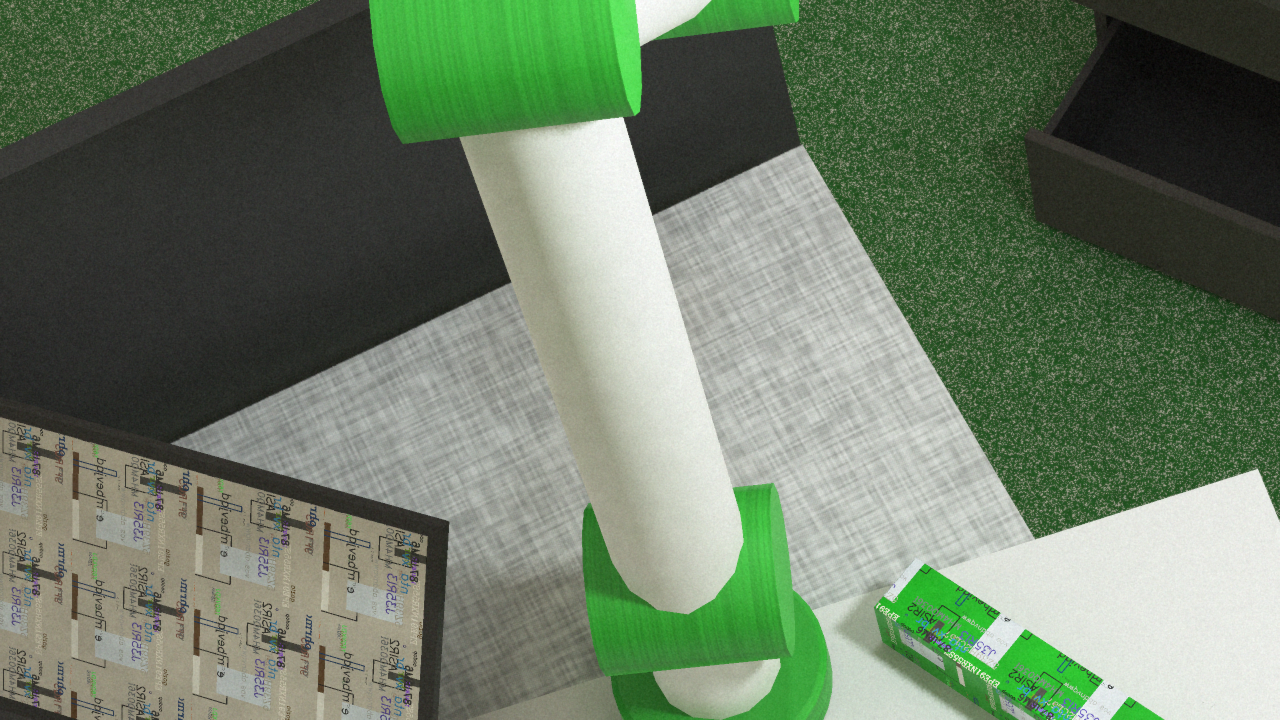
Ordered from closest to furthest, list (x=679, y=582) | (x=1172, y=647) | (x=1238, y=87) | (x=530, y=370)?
(x=679, y=582), (x=1172, y=647), (x=530, y=370), (x=1238, y=87)

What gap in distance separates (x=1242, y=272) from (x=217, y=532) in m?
1.327

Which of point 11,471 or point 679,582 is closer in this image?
point 679,582

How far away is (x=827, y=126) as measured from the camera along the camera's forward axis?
353.7 centimetres

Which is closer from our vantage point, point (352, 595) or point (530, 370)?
point (352, 595)

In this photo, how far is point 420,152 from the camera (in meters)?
2.389

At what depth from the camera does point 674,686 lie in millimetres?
2217

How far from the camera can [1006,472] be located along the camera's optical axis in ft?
10.921

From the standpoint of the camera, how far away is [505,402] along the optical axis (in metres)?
2.412

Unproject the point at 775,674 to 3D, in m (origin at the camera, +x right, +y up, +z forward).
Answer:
(0.078, -0.180, 2.245)

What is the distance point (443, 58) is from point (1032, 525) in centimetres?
168.5

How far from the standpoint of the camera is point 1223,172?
342.6cm

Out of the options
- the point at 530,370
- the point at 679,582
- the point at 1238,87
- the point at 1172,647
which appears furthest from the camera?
the point at 1238,87

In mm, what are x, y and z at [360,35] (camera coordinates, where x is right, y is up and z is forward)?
(-162, 189, 2277)

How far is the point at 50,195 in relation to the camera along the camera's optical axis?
2.273 m

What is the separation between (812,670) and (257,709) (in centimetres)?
32.2

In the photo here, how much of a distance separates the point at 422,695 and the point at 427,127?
58.0 cm

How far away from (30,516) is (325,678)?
201mm

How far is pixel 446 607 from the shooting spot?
7.699 ft

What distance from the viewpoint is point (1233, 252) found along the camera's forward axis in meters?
3.289

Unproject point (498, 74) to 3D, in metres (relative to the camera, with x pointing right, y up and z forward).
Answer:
(-0.061, 0.123, 1.690)

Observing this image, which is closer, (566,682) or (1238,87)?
(566,682)

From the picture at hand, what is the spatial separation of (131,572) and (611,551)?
32.0cm
